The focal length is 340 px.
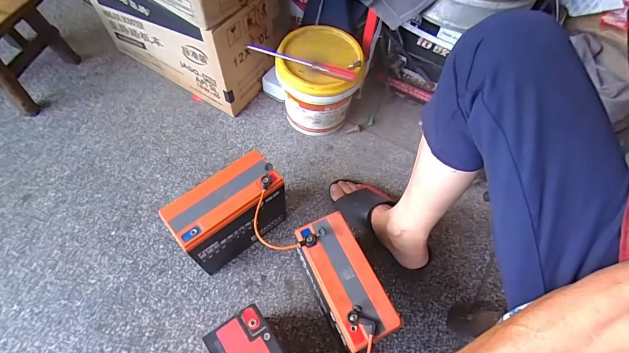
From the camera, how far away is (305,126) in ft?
2.57

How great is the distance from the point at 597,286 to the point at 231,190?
45.3 cm

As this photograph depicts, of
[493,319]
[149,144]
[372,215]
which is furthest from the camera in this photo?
[149,144]

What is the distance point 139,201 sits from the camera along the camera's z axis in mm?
713

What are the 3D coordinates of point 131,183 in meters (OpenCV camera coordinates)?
(-0.389, 0.015, 0.735)

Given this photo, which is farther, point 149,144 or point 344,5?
point 149,144

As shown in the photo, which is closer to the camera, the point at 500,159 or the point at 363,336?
the point at 500,159

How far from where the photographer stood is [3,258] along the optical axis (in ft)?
2.12

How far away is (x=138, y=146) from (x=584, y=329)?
2.700 ft

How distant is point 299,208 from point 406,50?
0.43 m

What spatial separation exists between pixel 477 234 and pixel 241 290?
484 mm

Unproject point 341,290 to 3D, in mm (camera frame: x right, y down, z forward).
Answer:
(36, 156, 470)

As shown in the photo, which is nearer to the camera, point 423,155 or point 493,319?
point 423,155

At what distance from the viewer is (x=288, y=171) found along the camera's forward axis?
760 mm

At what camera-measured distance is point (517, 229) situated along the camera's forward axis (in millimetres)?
352

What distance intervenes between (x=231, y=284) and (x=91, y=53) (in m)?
0.77

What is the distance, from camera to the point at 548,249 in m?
0.34

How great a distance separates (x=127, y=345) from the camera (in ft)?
1.90

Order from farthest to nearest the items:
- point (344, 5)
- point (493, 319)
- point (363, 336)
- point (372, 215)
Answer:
point (344, 5) → point (372, 215) → point (493, 319) → point (363, 336)

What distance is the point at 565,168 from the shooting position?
1.068 feet

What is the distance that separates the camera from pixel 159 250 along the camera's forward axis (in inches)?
26.11

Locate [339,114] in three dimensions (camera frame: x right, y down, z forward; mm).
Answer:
(56, -139, 764)

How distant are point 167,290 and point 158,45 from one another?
1.763 feet
